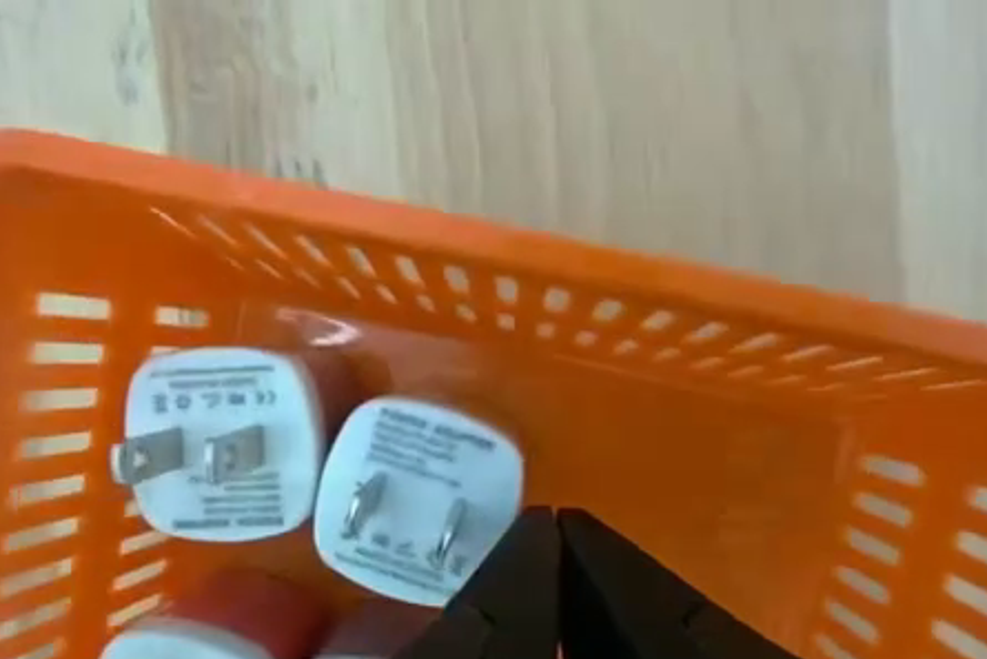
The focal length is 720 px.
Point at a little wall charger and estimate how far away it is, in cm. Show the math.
Position in the image: (422, 475)
Edges: (374, 588), (456, 411)
Size in the image = √((456 − 374)² + (588 − 411)²) = 195 px
Real size ≈ 2.8 cm
Depth = focal length × real size / size in the image = 720 × 2.8 / 195 = 10.3 cm
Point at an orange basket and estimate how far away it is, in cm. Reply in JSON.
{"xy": [890, 469], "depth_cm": 12.1}
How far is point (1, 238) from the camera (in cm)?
8.7
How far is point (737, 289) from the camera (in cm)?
8.0
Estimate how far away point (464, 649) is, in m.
0.06
